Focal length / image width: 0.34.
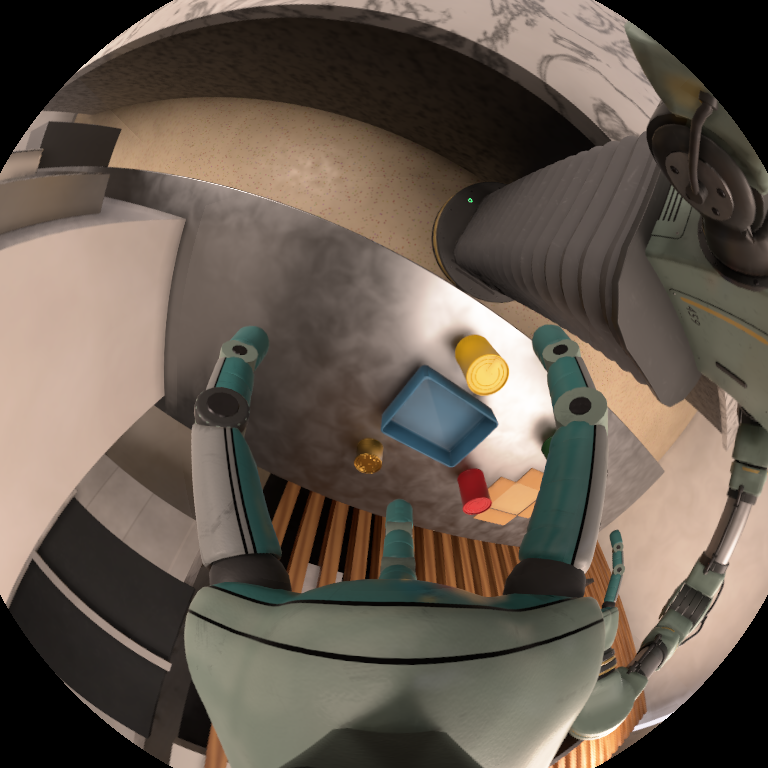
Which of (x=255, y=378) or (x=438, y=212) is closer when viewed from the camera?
(x=255, y=378)

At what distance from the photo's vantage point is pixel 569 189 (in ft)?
0.930

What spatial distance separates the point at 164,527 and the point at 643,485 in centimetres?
204.6

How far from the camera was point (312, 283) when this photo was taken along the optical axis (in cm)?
39.8

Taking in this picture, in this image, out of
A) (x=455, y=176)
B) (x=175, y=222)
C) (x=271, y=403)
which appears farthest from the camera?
(x=455, y=176)

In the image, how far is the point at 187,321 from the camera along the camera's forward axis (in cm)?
43.4

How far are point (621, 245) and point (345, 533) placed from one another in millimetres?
1549

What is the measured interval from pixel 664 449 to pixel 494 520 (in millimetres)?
3270

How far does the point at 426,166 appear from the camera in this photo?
0.971 m

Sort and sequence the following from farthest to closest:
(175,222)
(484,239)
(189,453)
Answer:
(189,453), (484,239), (175,222)

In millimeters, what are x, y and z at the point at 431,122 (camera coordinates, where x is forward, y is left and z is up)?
(652, -184, 1013)

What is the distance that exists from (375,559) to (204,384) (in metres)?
1.127

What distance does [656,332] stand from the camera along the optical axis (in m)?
0.192

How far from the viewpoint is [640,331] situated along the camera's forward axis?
0.641 ft

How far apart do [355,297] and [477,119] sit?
80.2cm

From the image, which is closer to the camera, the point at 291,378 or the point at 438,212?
the point at 291,378

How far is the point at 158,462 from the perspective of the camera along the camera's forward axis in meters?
1.270

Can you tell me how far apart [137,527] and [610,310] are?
5.105 ft

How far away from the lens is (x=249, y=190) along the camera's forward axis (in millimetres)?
1031

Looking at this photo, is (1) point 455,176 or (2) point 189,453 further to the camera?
(2) point 189,453

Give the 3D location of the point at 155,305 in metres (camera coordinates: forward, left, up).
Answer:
(0.373, 0.458, 0.157)

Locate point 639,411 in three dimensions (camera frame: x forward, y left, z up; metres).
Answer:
(1.574, -2.297, -0.247)

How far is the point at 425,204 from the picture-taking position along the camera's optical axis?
107.3 centimetres
